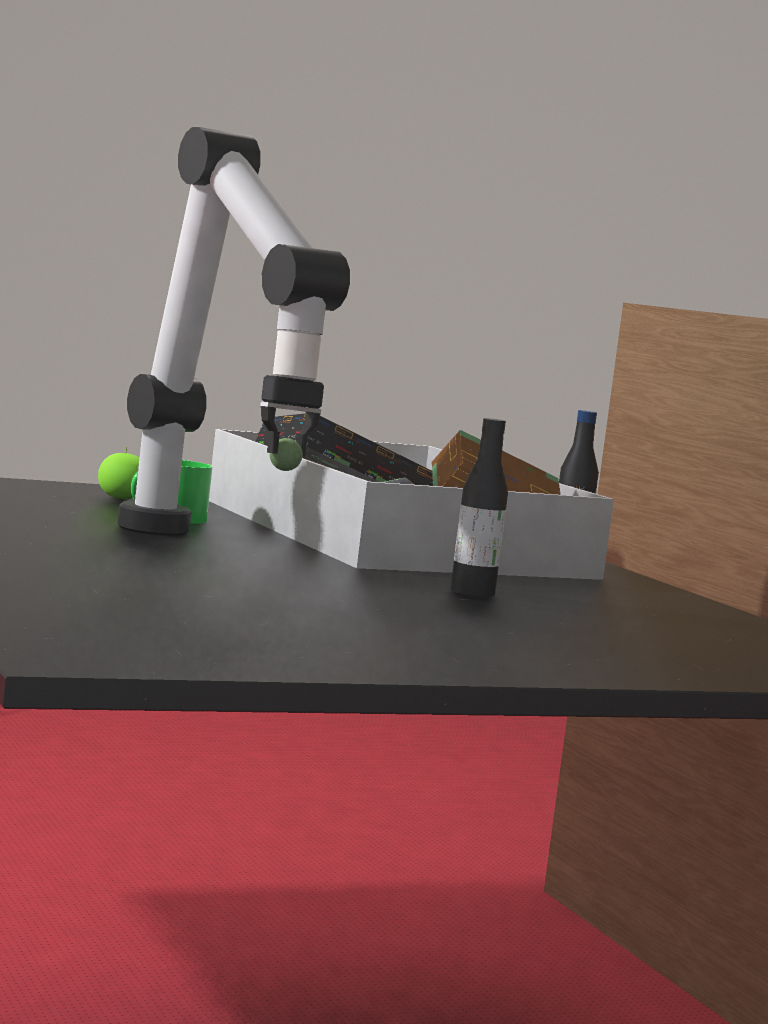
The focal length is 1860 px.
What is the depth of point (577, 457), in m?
2.894
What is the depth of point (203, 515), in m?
2.807
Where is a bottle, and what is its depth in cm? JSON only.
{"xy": [482, 517], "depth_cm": 242.6}
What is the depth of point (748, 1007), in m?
3.028
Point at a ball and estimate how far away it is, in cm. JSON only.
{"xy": [287, 455], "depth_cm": 239.1}
